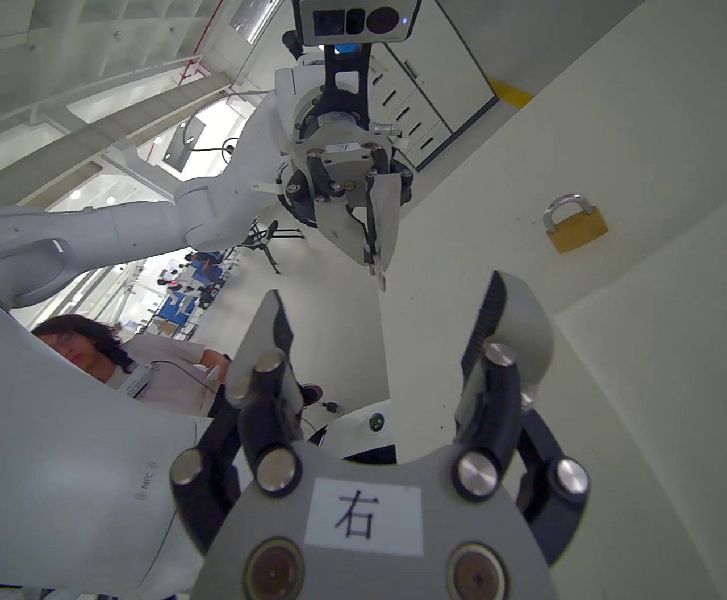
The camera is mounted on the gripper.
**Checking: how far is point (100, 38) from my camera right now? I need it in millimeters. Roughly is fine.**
2743 mm.

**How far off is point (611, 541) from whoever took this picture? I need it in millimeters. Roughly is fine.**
144 mm.

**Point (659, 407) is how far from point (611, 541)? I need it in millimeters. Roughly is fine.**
87 mm.

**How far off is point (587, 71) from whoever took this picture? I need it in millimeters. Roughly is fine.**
345 mm.

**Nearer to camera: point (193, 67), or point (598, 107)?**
Point (598, 107).

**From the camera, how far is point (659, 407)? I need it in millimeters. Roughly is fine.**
158 mm.

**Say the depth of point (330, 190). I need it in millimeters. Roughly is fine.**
167 mm.

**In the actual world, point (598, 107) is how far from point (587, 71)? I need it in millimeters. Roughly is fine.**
91 mm.

